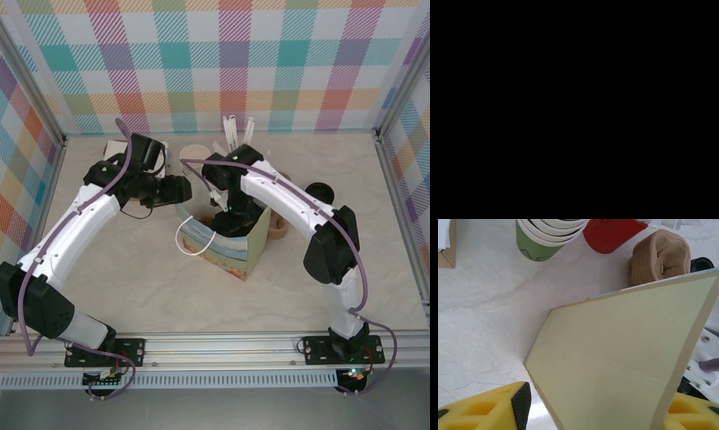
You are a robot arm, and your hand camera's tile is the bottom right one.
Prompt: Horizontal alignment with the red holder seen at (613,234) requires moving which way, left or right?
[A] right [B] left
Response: [A]

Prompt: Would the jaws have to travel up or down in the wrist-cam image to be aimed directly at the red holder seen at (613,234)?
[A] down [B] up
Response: [B]

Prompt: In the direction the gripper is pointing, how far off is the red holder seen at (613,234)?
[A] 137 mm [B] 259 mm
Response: [B]

